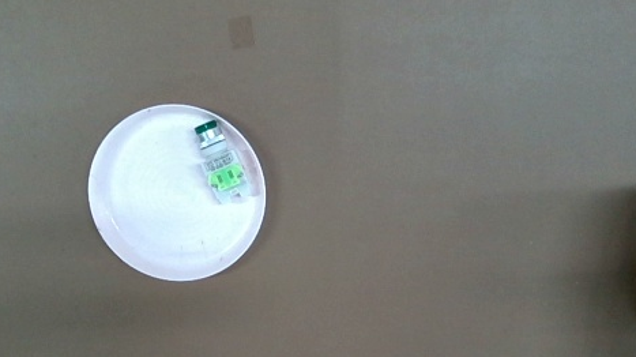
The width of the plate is 18 centimetres.
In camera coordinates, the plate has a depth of 57 centimetres.
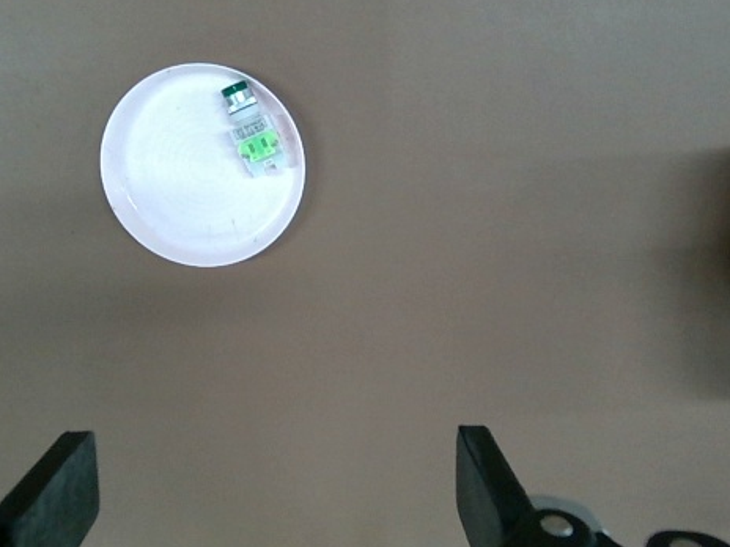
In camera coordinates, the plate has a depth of 57 centimetres.
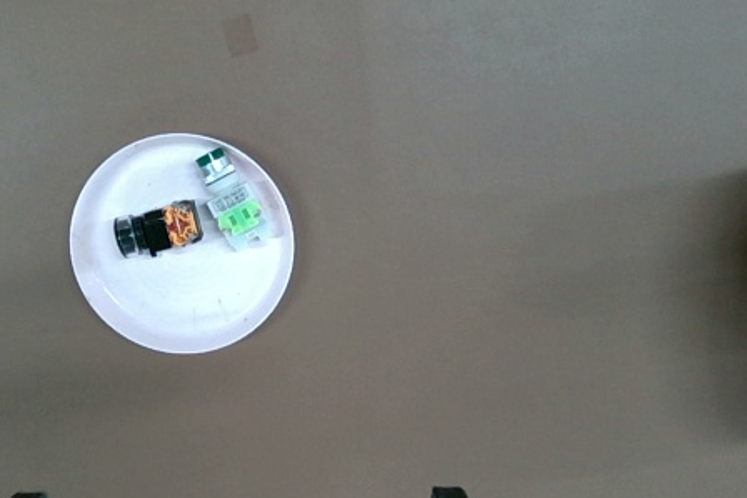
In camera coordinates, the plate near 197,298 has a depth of 55 centimetres.
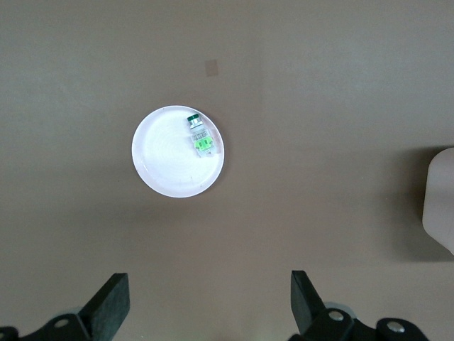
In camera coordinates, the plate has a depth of 57 centimetres.
